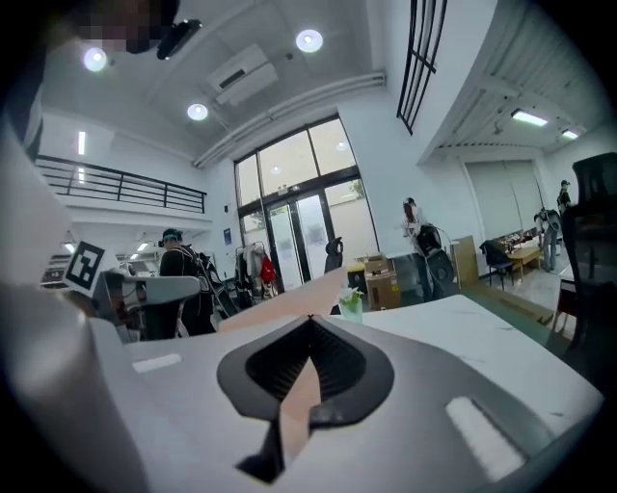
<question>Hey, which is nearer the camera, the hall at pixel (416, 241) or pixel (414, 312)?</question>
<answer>Pixel (414, 312) is closer.</answer>
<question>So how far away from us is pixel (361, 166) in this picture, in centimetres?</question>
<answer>About 271.0cm from the camera.</answer>
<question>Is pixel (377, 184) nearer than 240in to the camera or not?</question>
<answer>Yes</answer>
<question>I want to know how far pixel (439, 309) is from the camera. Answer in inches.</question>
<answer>The depth is 15.4in.</answer>
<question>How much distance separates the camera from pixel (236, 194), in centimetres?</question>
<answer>394.5cm, roughly.</answer>
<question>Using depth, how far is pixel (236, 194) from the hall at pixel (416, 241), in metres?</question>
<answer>Roughly 4.528m.</answer>
